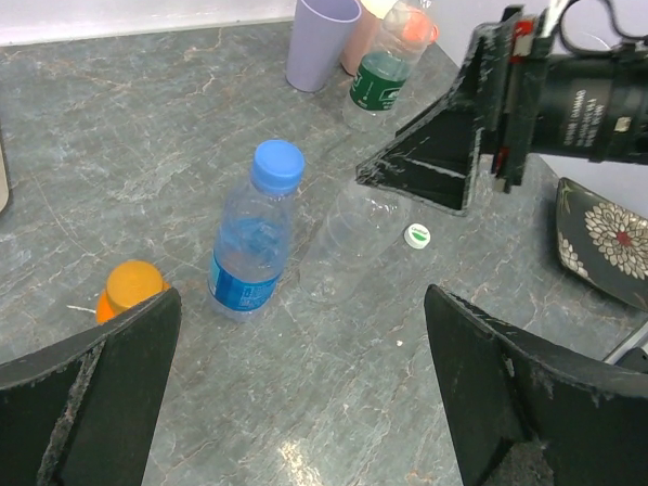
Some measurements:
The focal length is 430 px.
If the arm drove the camera straight at either of the orange bottle located at x=132, y=289 or the loose white-and-green cap located at x=418, y=234 at the same speed, which would leave more time to stop before impact?
=> the loose white-and-green cap
To close the gap between the loose white-and-green cap located at x=418, y=234 and the orange bottle located at x=132, y=289 by moving only the orange bottle located at x=132, y=289, which way should the arm slide it in the image, left or right?
=> right
Poking the orange bottle located at x=132, y=289 so it drifts toward the loose white-and-green cap located at x=418, y=234: right or left side, as the camera sees it?
=> left
Suppose a cable pulls the orange bottle located at x=132, y=289 and the loose white-and-green cap located at x=418, y=234 toward the lens at the same speed. Does the orange bottle located at x=132, y=289 arrive first?
=> yes
